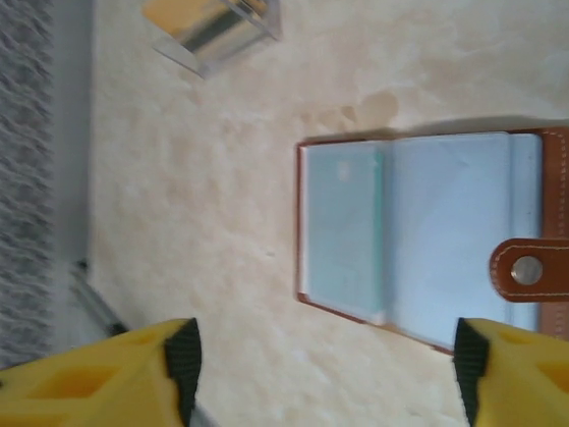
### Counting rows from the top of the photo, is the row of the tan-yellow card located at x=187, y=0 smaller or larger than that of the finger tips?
smaller

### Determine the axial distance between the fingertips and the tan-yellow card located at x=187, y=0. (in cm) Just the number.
24.1

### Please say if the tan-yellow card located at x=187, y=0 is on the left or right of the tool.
left

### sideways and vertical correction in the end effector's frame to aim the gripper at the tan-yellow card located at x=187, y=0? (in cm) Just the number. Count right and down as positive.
(-9.7, -6.9)

